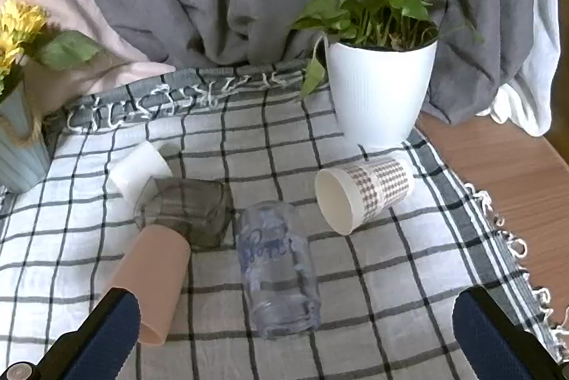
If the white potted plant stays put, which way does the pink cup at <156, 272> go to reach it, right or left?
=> right
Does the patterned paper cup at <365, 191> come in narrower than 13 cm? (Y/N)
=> Y
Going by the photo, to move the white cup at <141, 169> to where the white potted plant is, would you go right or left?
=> right
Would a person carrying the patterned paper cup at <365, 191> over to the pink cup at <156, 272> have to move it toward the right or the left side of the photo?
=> left
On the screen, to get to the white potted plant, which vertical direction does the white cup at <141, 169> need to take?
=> up
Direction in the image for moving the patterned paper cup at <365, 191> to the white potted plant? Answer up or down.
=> up
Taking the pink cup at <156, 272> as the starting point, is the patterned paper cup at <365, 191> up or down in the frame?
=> up
